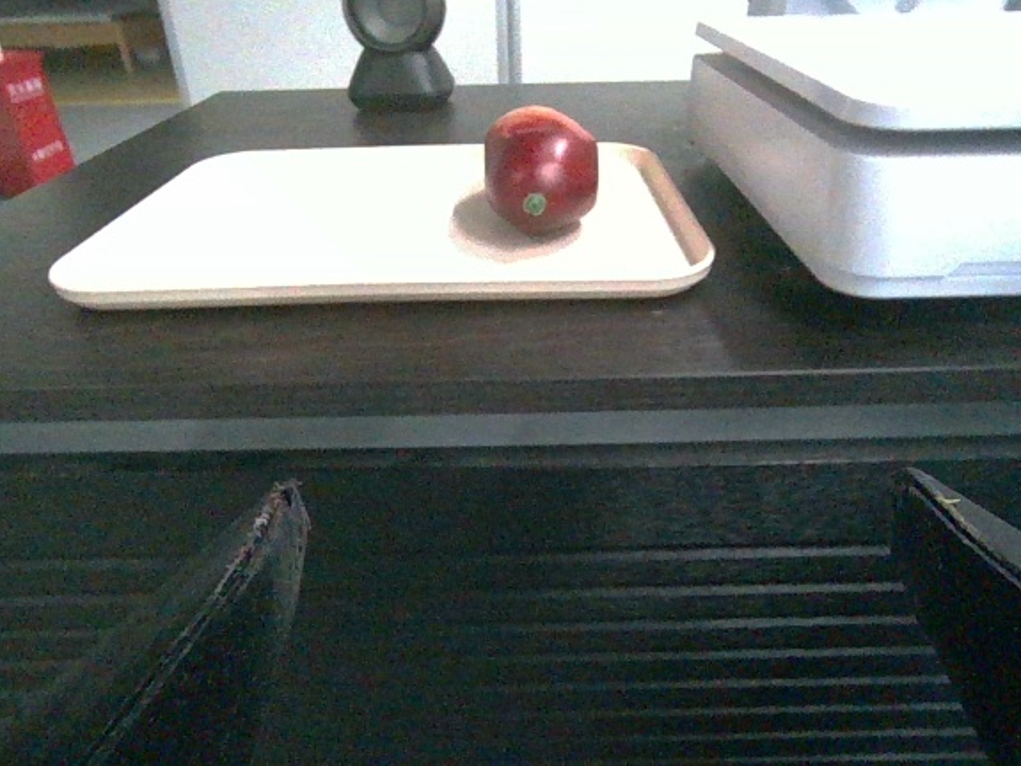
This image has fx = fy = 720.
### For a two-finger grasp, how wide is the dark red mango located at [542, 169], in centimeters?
5.7 cm

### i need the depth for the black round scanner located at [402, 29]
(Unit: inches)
25.9 in

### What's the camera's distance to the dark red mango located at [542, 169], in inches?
13.8 in

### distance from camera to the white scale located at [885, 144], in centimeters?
25.8 cm

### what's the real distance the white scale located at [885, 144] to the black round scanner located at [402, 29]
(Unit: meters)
0.521 m

